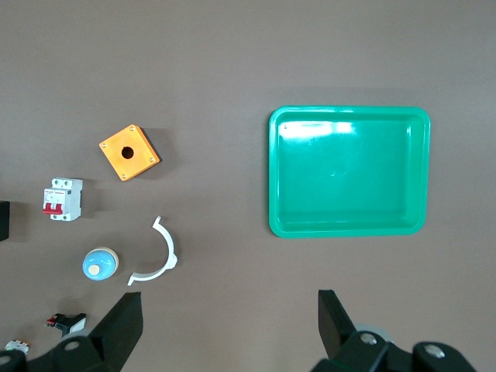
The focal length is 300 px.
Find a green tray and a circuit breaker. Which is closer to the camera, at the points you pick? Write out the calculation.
Green tray: pixel (349, 166), depth ≈ 63.1 cm
Circuit breaker: pixel (63, 197), depth ≈ 53.1 cm
Depths: 53.1 < 63.1
Closer to the camera: circuit breaker
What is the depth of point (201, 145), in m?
0.604
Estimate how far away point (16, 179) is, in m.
0.583
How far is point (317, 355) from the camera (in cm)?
67.2
